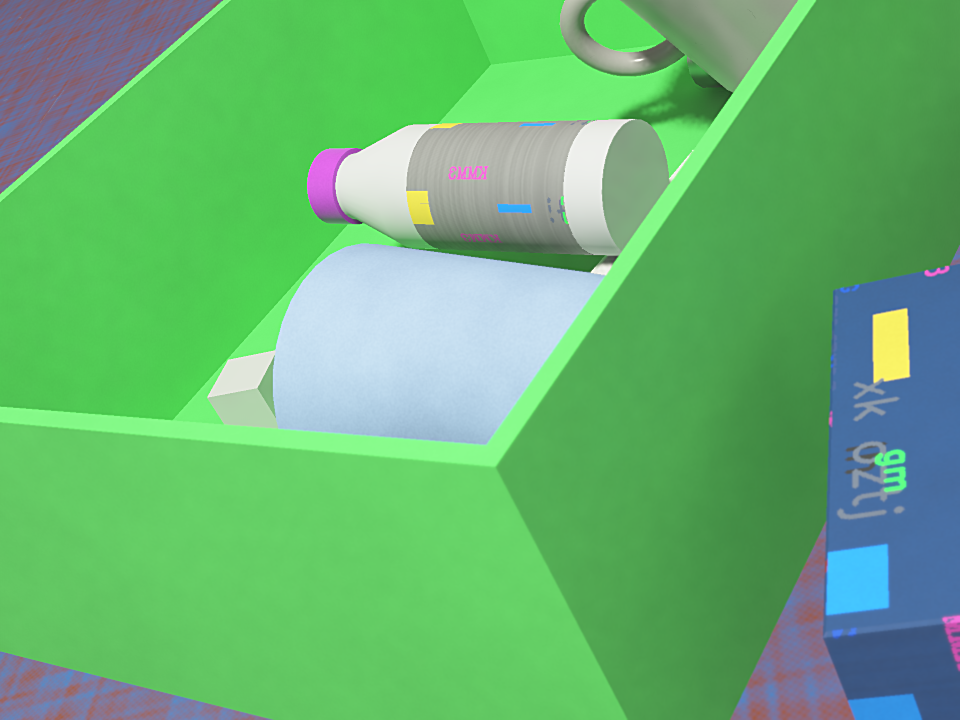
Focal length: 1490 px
Depth check: which is nearer the camera, the spot at pixel [485, 201] or the spot at pixel [613, 321]?
[A] the spot at pixel [485, 201]
[B] the spot at pixel [613, 321]
B
Depth check: which is nearer the camera, the spot at pixel [519, 247] or the spot at pixel [343, 522]?
[A] the spot at pixel [343, 522]
[B] the spot at pixel [519, 247]
A
Depth check: which is nearer the camera, the spot at pixel [169, 625] or the bottle at [498, 185]?
[A] the spot at pixel [169, 625]
[B] the bottle at [498, 185]
A
Depth check: which is nearer the camera, the cube at [246, 392] or the spot at pixel [2, 480]?
[A] the cube at [246, 392]
[B] the spot at pixel [2, 480]
B
please estimate depth for the spot at pixel [172, 365]
[A] 1210 millimetres
[B] 612 millimetres
B
